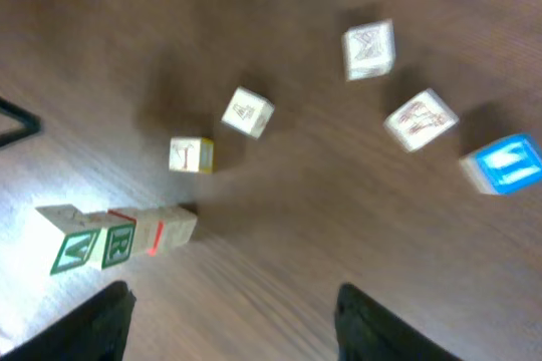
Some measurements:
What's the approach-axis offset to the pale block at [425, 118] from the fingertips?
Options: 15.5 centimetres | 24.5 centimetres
15.5 centimetres
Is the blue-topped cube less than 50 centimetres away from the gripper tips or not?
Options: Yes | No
Yes
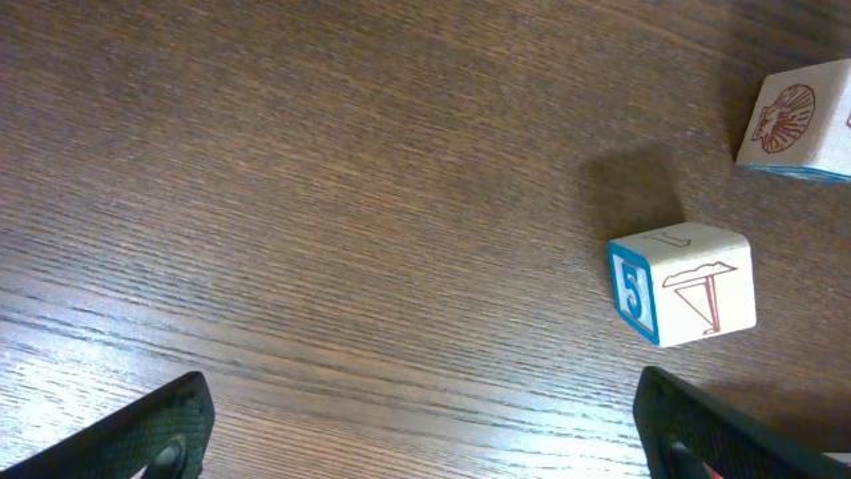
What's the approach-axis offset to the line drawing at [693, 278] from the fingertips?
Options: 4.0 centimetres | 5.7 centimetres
4.0 centimetres
